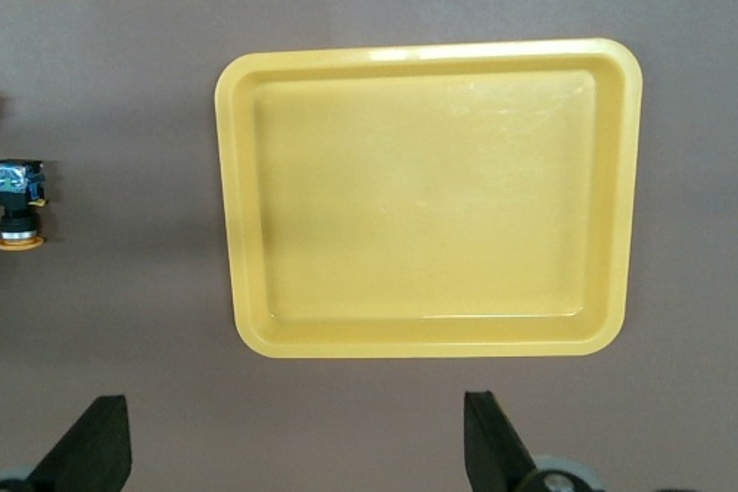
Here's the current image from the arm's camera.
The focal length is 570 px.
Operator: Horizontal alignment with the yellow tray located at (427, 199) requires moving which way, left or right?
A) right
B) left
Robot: A) right
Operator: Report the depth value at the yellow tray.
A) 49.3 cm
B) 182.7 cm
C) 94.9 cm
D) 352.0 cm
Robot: A) 49.3 cm
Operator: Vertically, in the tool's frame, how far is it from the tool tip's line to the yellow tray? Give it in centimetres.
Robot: up 1.8 cm
